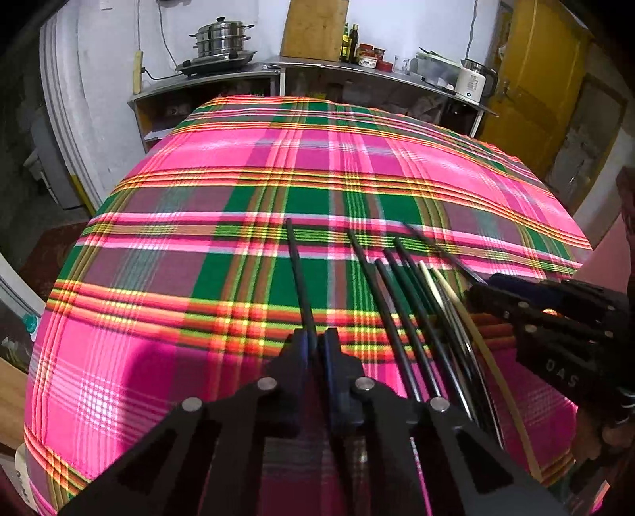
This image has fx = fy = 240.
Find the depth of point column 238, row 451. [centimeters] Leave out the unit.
4.9
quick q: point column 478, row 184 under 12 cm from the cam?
nope
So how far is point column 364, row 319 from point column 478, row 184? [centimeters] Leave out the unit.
25.0
